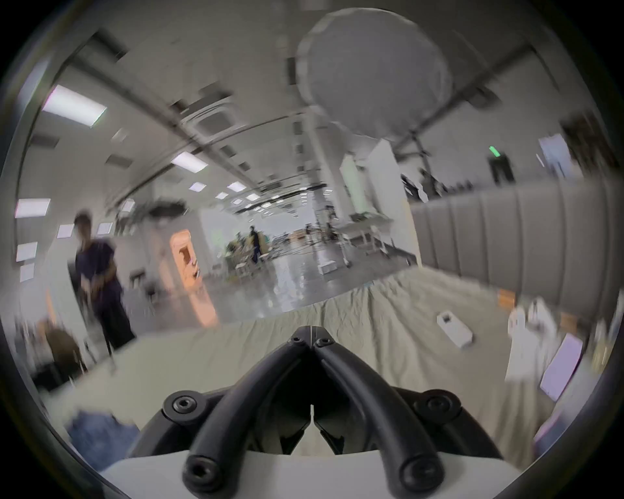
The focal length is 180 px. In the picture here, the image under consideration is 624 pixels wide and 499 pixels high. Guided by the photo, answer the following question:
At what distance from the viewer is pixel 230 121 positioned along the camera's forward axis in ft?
9.040

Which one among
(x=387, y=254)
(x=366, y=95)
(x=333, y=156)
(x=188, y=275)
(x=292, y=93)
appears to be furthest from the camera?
(x=188, y=275)

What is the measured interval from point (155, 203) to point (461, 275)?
7841 mm

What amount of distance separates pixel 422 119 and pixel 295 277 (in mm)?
3107

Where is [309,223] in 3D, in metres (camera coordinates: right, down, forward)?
(-0.102, -1.013, 6.918)

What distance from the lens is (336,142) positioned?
5492 mm

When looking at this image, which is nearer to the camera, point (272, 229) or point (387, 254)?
point (387, 254)

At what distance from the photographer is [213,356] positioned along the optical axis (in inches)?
22.58

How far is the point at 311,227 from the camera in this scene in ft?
22.625

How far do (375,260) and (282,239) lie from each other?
4565 mm

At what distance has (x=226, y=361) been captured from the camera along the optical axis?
536 millimetres

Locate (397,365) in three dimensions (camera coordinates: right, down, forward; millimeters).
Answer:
(212, 287, 368)

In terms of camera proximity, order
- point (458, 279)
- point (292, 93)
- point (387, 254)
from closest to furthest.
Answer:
point (458, 279)
point (387, 254)
point (292, 93)

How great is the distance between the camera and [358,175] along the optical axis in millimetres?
3666

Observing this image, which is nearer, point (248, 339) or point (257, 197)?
point (248, 339)

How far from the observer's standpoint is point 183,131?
270.8 centimetres

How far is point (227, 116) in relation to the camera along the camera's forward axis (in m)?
2.556

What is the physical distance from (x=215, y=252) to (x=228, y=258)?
0.691m

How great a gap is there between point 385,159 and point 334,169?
3323mm

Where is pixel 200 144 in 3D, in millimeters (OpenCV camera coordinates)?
(-2865, -2692, 3661)

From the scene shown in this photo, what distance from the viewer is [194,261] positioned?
248.23 inches

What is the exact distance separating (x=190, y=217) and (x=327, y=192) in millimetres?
5479
